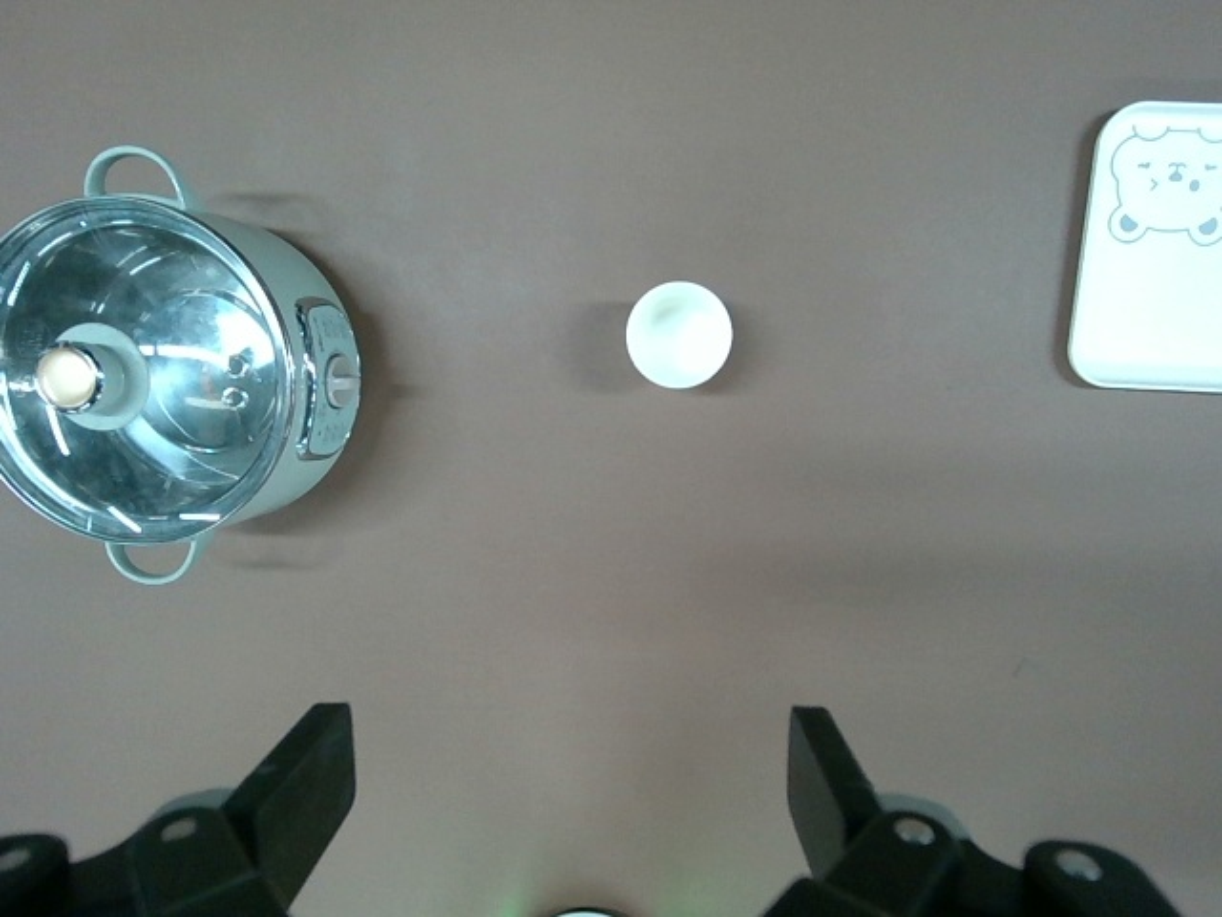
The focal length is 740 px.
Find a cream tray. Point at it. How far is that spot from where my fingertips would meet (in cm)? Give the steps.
Where the fingertips would meet: pixel (570, 746), depth ~ 16.4 cm
Cream tray: pixel (1154, 270), depth ~ 59.1 cm
Forward = object depth - fingertip depth = 59.1 - 16.4 = 42.7 cm
Right of the fingertips ~ 44.3 cm
Down from the fingertips ~ -22.0 cm
Straight-line distance = sqrt(forward**2 + right**2 + down**2) = sqrt(42.7**2 + 44.3**2 + (-22.0)**2) = 65.3 cm
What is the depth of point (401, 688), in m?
0.680
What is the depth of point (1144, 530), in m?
0.626
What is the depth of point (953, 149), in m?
0.590
